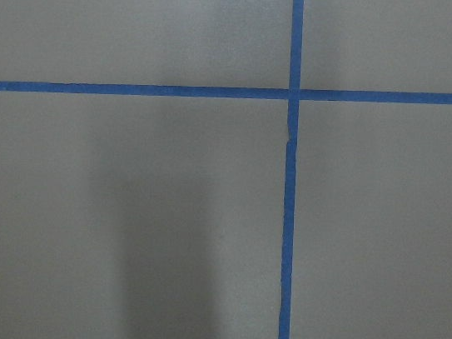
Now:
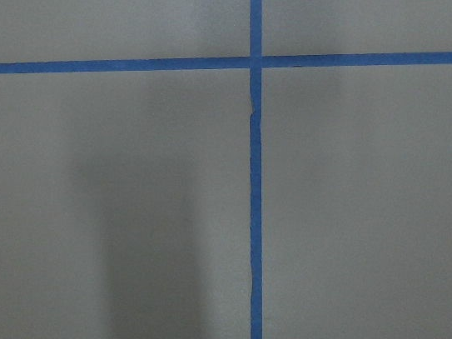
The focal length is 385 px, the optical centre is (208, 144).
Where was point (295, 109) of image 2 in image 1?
[329, 139]
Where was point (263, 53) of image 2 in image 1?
[301, 87]
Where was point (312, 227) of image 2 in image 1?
[340, 251]
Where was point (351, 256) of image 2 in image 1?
[376, 280]
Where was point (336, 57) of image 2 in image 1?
[368, 94]
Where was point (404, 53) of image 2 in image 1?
[431, 93]
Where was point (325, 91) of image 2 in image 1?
[357, 124]
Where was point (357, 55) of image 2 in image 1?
[388, 93]
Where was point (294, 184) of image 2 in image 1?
[324, 209]
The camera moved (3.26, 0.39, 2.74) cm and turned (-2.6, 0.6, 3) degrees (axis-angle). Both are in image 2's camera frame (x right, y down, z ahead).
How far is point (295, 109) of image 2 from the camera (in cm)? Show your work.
Same point in image 1: (329, 139)
Lens distortion: small
Corrected for the turn = (329, 139) rotated by (2.6, -0.6, -3) degrees = (324, 115)
Disparity in x = 324 - 295 = 29 px
Pixels from centre = 324 - 208 = 116 px
Depth = (focal length * move right - pixels from centre * move ahead) / disparity = (385 * 3.26 - 116 * 2.74) / 29 = (1255.1 - 317.84) / 29 = 937.26 / 29 = 32.3 cm
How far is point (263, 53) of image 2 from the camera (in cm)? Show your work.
Same point in image 1: (301, 87)
Lens distortion: small
Corrected for the turn = (301, 87) rotated by (2.6, -0.6, -3) degrees = (294, 64)
Disparity in x = 294 - 263 = 31 px
Pixels from centre = 294 - 208 = 86 px
Depth = (focal length * move right - pixels from centre * move ahead) / disparity = (385 * 3.26 - 86 * 2.74) / 31 = (1255.1 - 235.64) / 31 = 1019.46 / 31 = 32.9 cm
